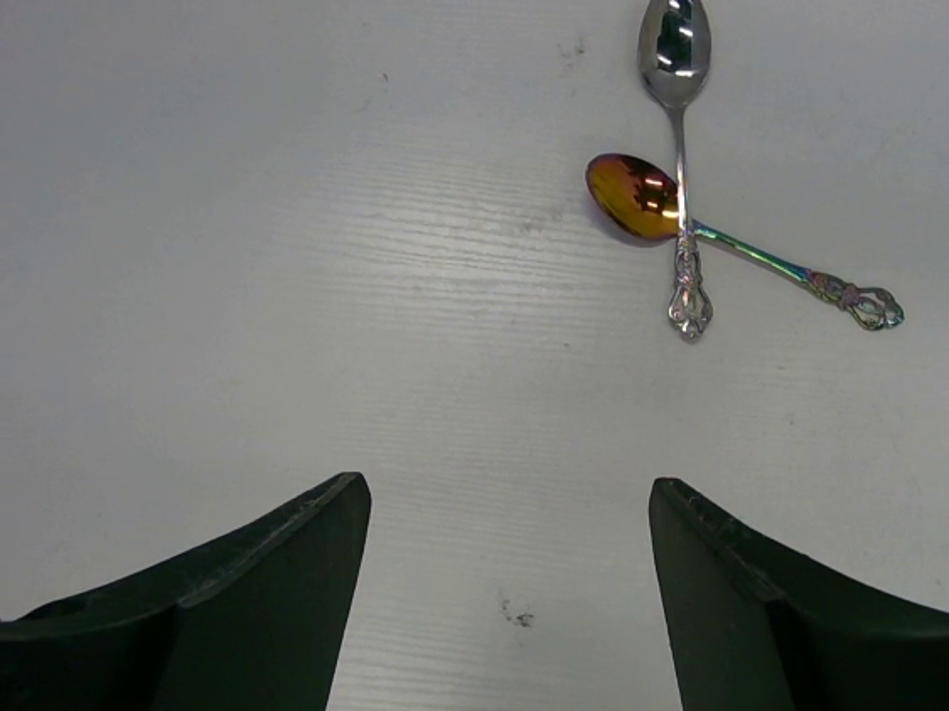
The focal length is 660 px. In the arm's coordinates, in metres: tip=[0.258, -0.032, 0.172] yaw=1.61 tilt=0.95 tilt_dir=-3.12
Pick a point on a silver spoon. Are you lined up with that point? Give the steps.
Silver spoon: pixel (680, 152)
Where the gripper would land if it went straight down: (515, 475)
Gap right in the picture: about 0.078 m
Gap up in the picture: about 0.153 m
Picture right, in the arm's axes = (cos(yaw), sin(yaw)) = (cos(1.61), sin(1.61)) = (-0.039, 0.999)
Picture up, in the arm's axes = (-sin(yaw), cos(yaw)) = (-0.999, -0.039)
Move = gap right * picture right + gap up * picture up = 0.078 * (-0.039, 0.999) + 0.153 * (-0.999, -0.039) = (-0.156, 0.072) m
Goal = tip + move = (0.258, -0.032) + (-0.156, 0.072) = (0.102, 0.040) m
Distance to move = sqrt((-0.156)^2 + 0.072^2) = 0.172 m
Lined up (within 0.02 m)? 0.172 >= 0.02, so no
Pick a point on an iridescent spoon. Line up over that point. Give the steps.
Iridescent spoon: pixel (624, 194)
Where the gripper would land if it went straight down: (515, 475)
Gap right in the picture: about 0.049 m
Gap up in the picture: about 0.126 m
Picture right, in the arm's axes = (cos(yaw), sin(yaw)) = (cos(1.61), sin(1.61)) = (-0.039, 0.999)
Picture up, in the arm's axes = (-sin(yaw), cos(yaw)) = (-0.999, -0.039)
Move = gap right * picture right + gap up * picture up = 0.049 * (-0.039, 0.999) + 0.126 * (-0.999, -0.039) = (-0.128, 0.044) m
Goal = tip + move = (0.258, -0.032) + (-0.128, 0.044) = (0.130, 0.012) m
Distance to move = sqrt((-0.128)^2 + 0.044^2) = 0.135 m
Lined up before moving (within 0.02 m)? 0.135 >= 0.02, so no
